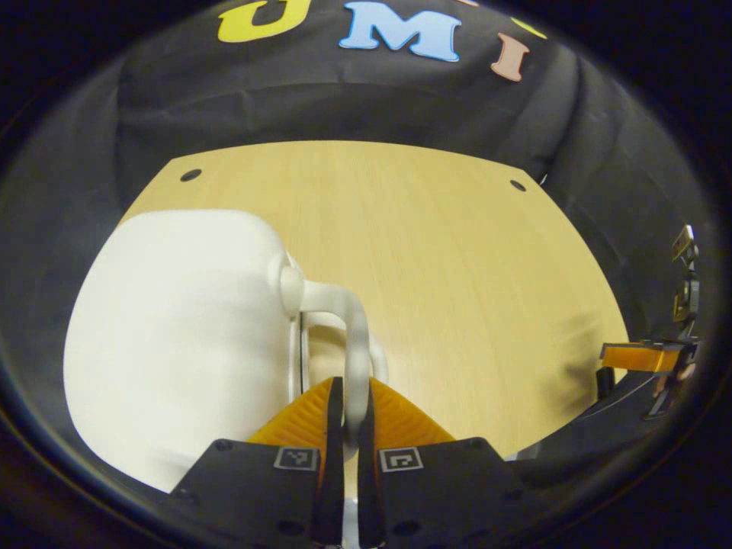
Of the surface at (413, 413) and the surface at (275, 229), the one sitting further away is the surface at (275, 229).
The camera is separated from the surface at (423, 122) by 0.677 meters.
Measured from the camera, the surface at (177, 180) sits behind the surface at (441, 261) by 0.091 meters.
Looking at the surface at (274, 112) and the surface at (334, 461), the camera sits closer to the surface at (334, 461).
